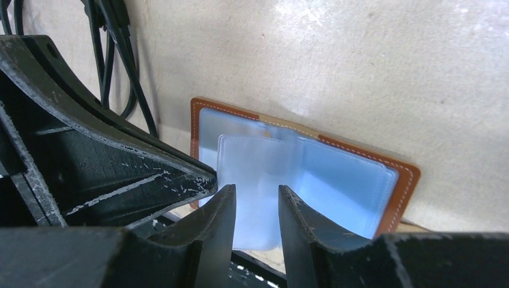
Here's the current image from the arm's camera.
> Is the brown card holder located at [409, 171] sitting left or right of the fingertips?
Going by the photo, right.
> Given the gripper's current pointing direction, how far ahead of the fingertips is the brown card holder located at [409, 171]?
0.7 cm ahead.
